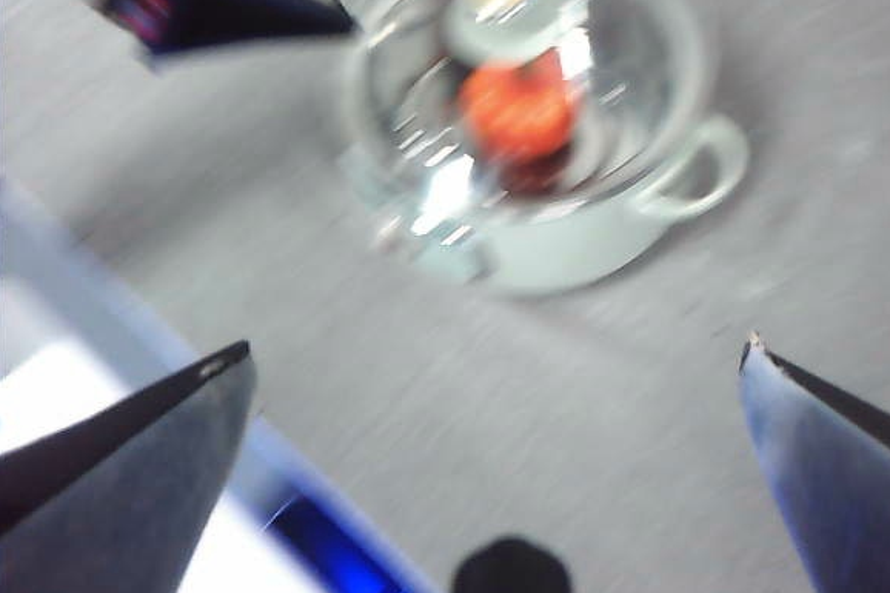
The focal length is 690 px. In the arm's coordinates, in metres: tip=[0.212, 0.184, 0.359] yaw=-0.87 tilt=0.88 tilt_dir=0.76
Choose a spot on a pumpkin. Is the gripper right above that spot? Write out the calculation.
Pumpkin: at (519, 110)
Spot straight below the gripper: (531, 537)
Gap right in the image ~ -0.003 m
Gap up in the image ~ 0.250 m
Image right, in the arm's axes = (cos(yaw), sin(yaw)) = (cos(-0.87), sin(-0.87)) = (0.645, -0.764)
Image up, in the arm's axes = (-sin(yaw), cos(yaw)) = (0.764, 0.645)
Move = gap right * image right + gap up * image up = -0.003 * (0.645, -0.764) + 0.250 * (0.764, 0.645) = (0.189, 0.164) m
New position = tip + move = (0.212, 0.184) + (0.189, 0.164) = (0.401, 0.348) m
Distance to move = sqrt(0.189**2 + 0.164**2) = 0.250 m
Lined up (within 0.02 m)? 0.250 >= 0.02, so no
